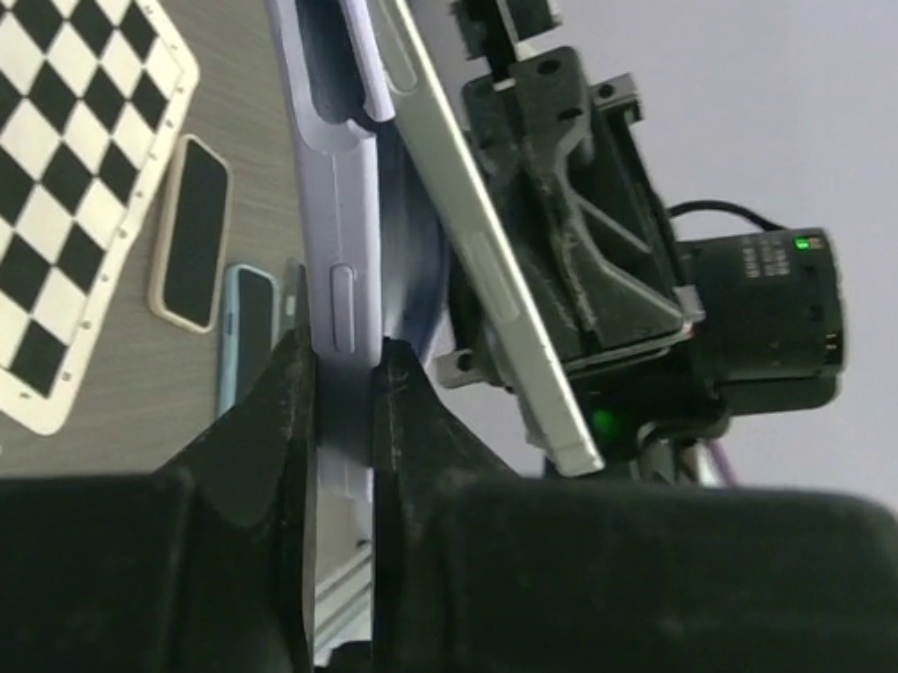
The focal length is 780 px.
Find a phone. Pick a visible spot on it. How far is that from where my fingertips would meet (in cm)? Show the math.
Where the fingertips would meet: at (337, 350), depth ≈ 14.9 cm
Phone: at (199, 194), depth ≈ 63.6 cm
Forward = object depth - fingertip depth = 63.6 - 14.9 = 48.7 cm
Right of the fingertips ≈ -12.4 cm
Down from the fingertips ≈ -6.8 cm
Straight-line distance = sqrt(forward^2 + right^2 + down^2) = sqrt(48.7^2 + (-12.4)^2 + (-6.8)^2) = 50.7 cm
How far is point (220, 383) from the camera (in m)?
0.661
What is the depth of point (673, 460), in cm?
34.1
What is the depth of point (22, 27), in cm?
47.8
